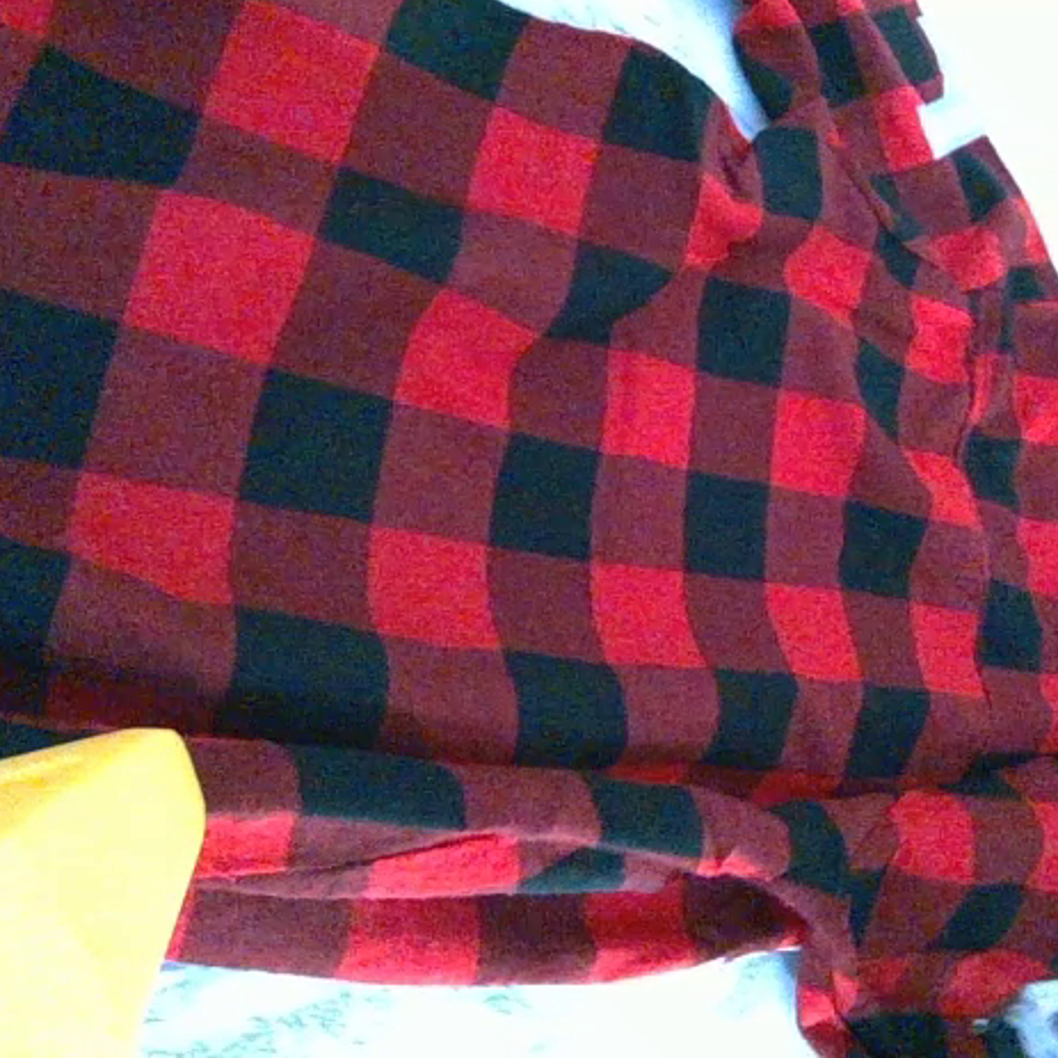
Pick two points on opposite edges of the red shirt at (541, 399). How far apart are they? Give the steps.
Actual size ~ 31.3 cm
Opposite edges: (541, 21), (541, 981)
Size in pixels = 981 - 21 = 960 px
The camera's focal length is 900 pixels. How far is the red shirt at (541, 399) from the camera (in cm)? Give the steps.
Distance from the camera = focal length * actual size / size in pixels = 900 * 31.3 / 960 = 29.3 cm
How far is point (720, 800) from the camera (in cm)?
28.7
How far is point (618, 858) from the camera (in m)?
0.267
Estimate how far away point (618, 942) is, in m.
0.286
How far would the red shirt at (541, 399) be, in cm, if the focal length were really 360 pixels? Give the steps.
Distance from the camera = focal length * actual size / size in pixels = 360 * 31.3 / 960 = 11.7 cm
